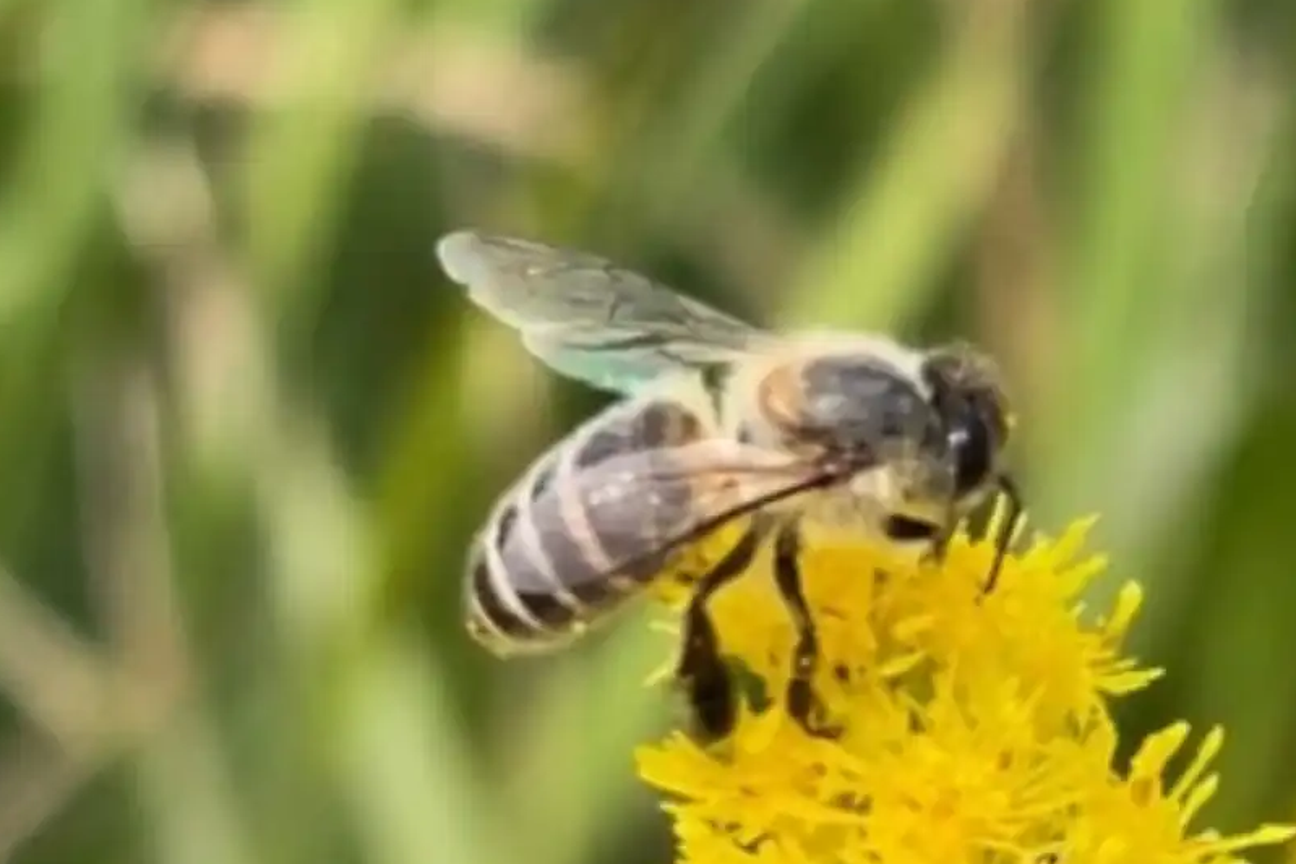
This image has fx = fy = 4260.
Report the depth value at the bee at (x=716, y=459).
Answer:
About 9.3 centimetres.
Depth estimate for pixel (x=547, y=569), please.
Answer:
About 9.2 centimetres.
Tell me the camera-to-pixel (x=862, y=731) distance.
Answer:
About 7.9 centimetres.
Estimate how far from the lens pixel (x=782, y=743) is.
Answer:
About 7.9 centimetres.
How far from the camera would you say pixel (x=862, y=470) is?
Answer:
About 9.2 centimetres.
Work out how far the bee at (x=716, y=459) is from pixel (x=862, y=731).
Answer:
About 1.5 centimetres.
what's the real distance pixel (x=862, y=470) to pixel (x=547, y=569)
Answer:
About 0.7 centimetres.
